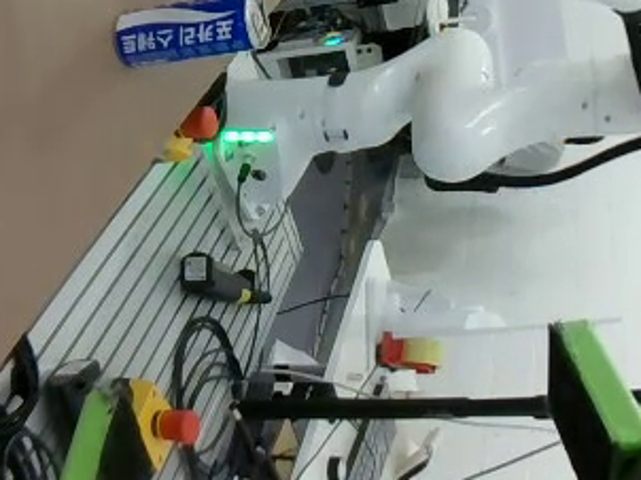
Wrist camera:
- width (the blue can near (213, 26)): 0.05 m
